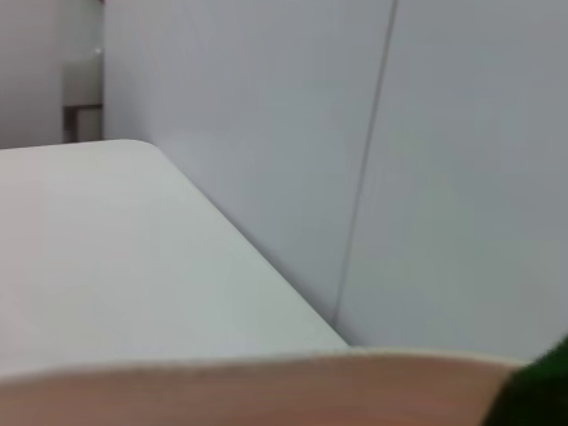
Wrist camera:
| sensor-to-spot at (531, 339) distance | 370 millimetres. |
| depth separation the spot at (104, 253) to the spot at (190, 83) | 87 millimetres. |
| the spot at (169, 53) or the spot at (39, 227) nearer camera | The spot at (39, 227). |
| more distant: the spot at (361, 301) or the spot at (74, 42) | The spot at (74, 42). |
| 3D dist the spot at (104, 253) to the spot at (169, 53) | 190 millimetres. |
